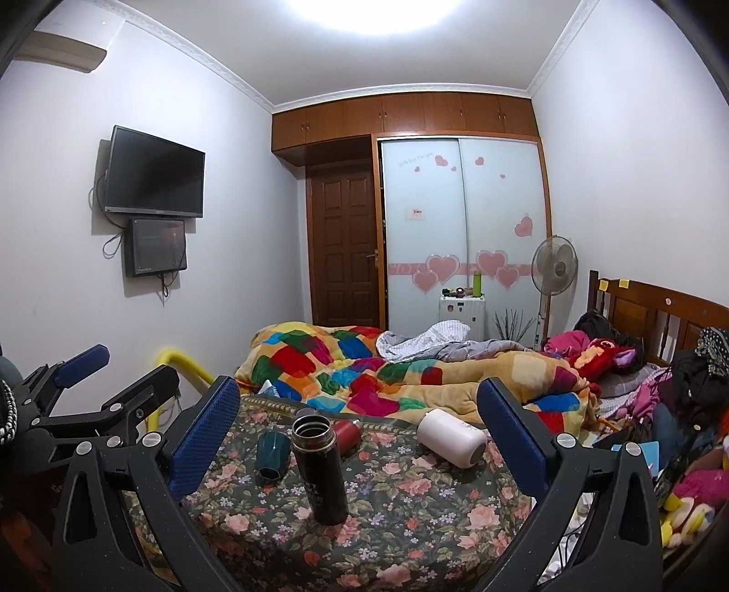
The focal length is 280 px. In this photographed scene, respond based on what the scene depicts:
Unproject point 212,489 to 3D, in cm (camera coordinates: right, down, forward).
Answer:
(-28.2, 37.0, 41.1)

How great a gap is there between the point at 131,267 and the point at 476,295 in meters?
2.196

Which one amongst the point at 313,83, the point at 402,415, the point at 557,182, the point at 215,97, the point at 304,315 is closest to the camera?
the point at 402,415

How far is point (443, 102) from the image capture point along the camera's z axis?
1972 millimetres

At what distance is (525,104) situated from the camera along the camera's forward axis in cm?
177.7

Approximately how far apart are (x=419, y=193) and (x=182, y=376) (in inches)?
88.17

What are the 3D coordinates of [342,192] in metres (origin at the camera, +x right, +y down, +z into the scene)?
(-0.140, -1.219, 2.987)

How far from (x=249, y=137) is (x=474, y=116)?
77.57 inches

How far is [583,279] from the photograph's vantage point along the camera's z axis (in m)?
1.498

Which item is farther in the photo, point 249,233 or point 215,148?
point 249,233

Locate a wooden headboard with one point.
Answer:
(661,319)

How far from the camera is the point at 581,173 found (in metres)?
1.302

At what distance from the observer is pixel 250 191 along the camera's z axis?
2132mm

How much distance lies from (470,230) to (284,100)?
2147mm

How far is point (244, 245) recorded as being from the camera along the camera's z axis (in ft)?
6.941

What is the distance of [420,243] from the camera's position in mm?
2311

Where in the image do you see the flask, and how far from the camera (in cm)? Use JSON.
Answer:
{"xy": [319, 469], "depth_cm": 31.9}

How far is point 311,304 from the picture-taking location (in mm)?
3301

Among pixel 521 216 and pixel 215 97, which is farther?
pixel 521 216
